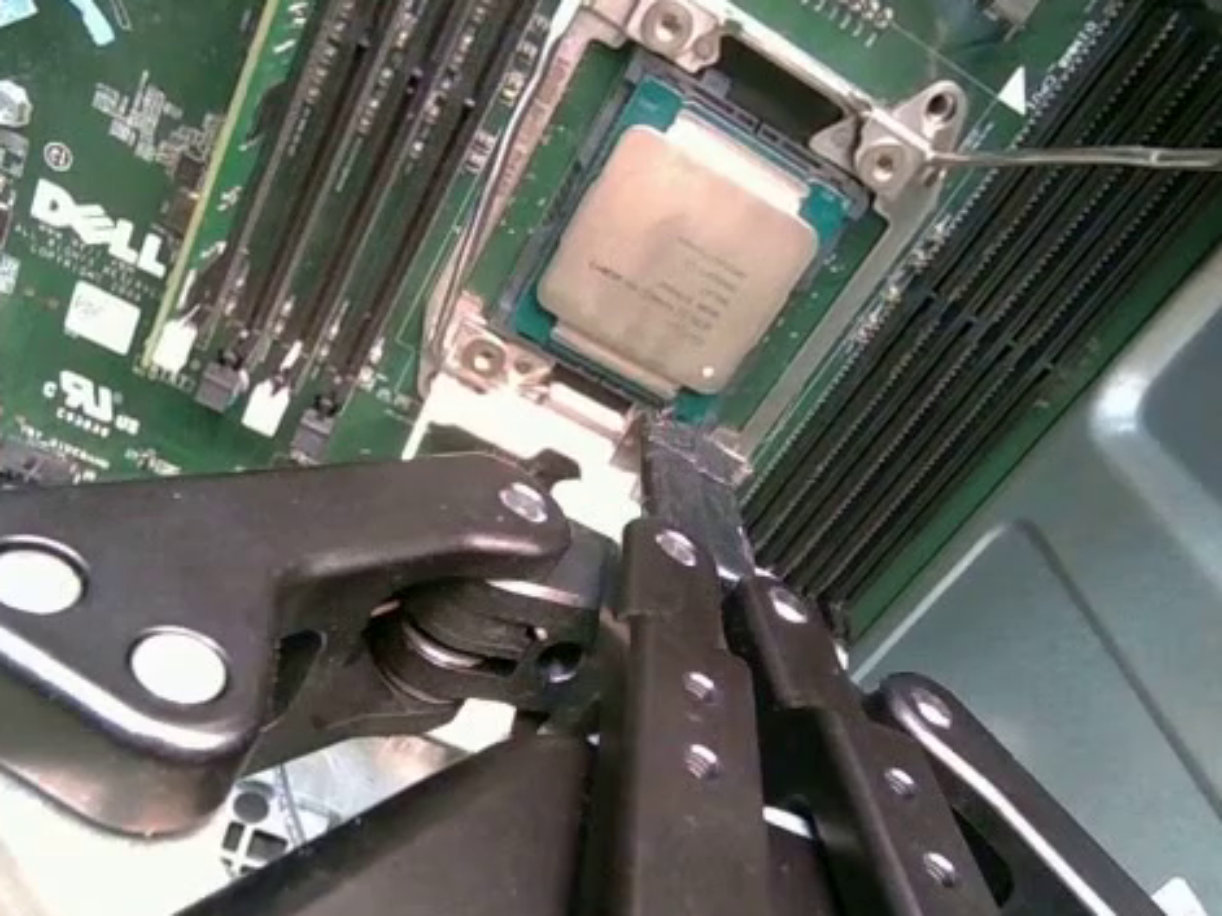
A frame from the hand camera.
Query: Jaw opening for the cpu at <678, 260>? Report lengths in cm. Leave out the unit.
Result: 4.3
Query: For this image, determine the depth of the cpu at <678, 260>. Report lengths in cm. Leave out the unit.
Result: 19.2
